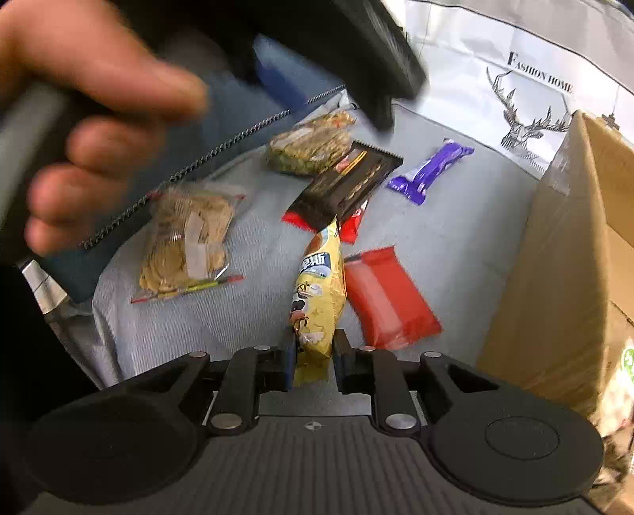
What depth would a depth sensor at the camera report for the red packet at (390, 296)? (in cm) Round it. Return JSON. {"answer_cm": 20}
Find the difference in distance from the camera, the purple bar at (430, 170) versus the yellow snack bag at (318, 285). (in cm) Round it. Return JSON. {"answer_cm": 12}
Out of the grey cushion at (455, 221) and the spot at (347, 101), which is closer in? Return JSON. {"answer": "grey cushion at (455, 221)"}
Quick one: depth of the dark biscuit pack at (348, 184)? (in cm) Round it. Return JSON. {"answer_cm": 25}
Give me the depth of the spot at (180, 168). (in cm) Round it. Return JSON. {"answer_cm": 24}
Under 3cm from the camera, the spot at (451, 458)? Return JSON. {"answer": false}
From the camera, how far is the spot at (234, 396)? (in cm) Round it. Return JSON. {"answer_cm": 7}
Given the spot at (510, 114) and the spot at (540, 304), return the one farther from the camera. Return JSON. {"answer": "spot at (510, 114)"}
